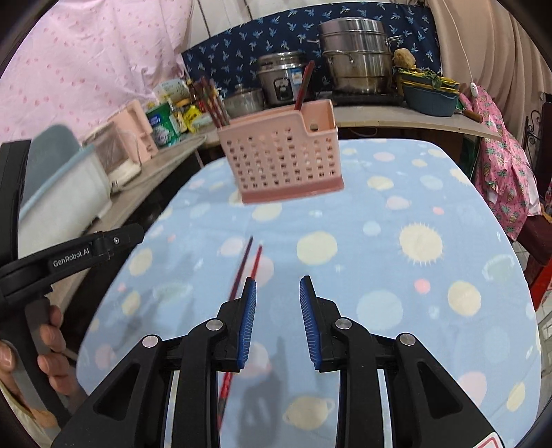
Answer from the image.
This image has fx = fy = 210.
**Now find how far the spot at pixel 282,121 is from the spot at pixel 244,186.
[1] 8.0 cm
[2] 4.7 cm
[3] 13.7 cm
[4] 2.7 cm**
3

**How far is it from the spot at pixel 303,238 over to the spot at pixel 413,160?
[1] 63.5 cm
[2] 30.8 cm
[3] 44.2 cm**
2

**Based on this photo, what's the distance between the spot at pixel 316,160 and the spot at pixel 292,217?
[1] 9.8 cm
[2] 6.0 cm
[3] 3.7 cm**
1

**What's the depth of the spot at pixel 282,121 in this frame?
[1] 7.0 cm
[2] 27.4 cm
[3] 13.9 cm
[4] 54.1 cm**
2

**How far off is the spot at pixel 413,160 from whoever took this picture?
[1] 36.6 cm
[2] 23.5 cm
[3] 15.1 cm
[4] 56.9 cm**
1

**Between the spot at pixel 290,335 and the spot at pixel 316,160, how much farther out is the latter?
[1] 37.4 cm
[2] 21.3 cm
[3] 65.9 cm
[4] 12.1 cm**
4

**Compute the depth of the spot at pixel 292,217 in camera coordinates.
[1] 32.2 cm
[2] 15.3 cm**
1

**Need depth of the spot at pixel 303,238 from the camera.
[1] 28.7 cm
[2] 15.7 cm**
1

